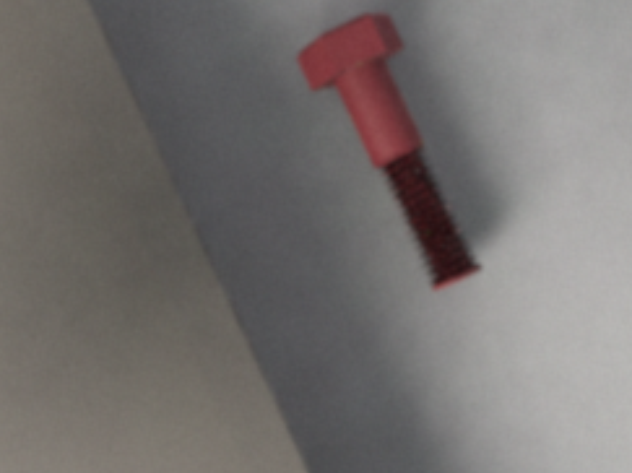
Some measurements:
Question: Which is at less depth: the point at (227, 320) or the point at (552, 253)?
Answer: point at (227, 320)

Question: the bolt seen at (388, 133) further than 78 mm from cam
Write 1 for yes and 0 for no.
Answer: 1

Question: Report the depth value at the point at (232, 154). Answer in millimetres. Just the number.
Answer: 178

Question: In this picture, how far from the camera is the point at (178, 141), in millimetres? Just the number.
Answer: 178

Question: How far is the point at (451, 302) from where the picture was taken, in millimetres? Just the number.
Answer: 179

